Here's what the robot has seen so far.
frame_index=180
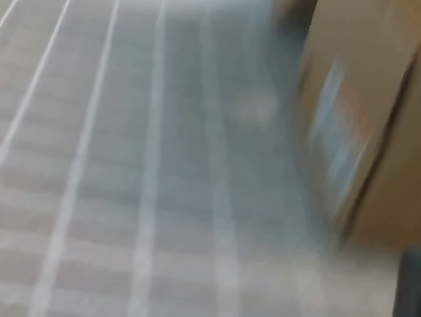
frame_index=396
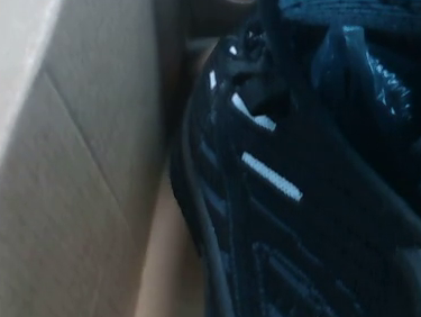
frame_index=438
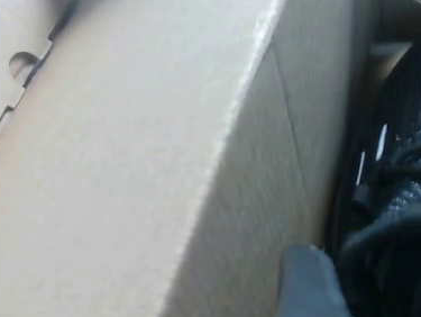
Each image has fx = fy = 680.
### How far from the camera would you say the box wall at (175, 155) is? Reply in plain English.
The box wall at (175, 155) sits 0.187 m from the camera.

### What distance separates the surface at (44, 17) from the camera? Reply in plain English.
The camera sees the surface at (44, 17) at a depth of 0.378 m.

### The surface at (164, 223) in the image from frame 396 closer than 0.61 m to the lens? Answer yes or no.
yes

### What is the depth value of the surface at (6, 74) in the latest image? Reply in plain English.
The surface at (6, 74) in the latest image is at a depth of 0.356 m.

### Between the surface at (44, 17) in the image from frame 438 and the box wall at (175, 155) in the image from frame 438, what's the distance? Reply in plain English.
Going straight from the surface at (44, 17) in the image from frame 438 to the box wall at (175, 155) in the image from frame 438 covers 0.223 m.

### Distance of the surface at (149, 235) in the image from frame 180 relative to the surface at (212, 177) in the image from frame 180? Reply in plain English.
The surface at (149, 235) in the image from frame 180 lies at a distance from the surface at (212, 177) in the image from frame 180 of about 0.087 m.

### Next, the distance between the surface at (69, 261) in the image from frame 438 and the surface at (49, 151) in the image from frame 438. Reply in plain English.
The segment joining the surface at (69, 261) in the image from frame 438 and the surface at (49, 151) in the image from frame 438 has a length of 0.083 m.

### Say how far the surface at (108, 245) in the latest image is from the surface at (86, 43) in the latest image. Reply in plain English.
The actual distance between the surface at (108, 245) in the latest image and the surface at (86, 43) in the latest image is close to 0.164 m.

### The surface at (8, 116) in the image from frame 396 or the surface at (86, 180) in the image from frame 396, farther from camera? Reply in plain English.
Comparing how far the surface at (8, 116) in the image from frame 396 and the surface at (86, 180) in the image from frame 396 are from the camera, the farther is the surface at (86, 180) in the image from frame 396.

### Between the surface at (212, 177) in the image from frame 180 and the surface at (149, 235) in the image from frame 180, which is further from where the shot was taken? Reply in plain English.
Between the surface at (212, 177) in the image from frame 180 and the surface at (149, 235) in the image from frame 180, the one that lies farther from the camera is the surface at (212, 177) in the image from frame 180.

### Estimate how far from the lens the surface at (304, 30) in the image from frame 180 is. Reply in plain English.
The surface at (304, 30) in the image from frame 180 has a depth from the camera of 0.736 m.

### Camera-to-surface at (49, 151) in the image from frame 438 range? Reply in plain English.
In camera coordinates, the surface at (49, 151) in the image from frame 438 has a depth of 0.265 m.

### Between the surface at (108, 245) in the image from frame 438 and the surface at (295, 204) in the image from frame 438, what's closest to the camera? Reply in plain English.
Between the surface at (108, 245) in the image from frame 438 and the surface at (295, 204) in the image from frame 438, the one closer to the camera is the surface at (108, 245) in the image from frame 438.

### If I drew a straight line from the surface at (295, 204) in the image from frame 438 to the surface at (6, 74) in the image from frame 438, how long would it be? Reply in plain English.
Straight-line distance, the surface at (295, 204) in the image from frame 438 to the surface at (6, 74) in the image from frame 438: 0.196 m.

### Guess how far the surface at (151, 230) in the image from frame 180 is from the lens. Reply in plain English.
The surface at (151, 230) in the image from frame 180 sits 0.400 m from the camera.

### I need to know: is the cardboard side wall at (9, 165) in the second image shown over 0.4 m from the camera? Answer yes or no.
no

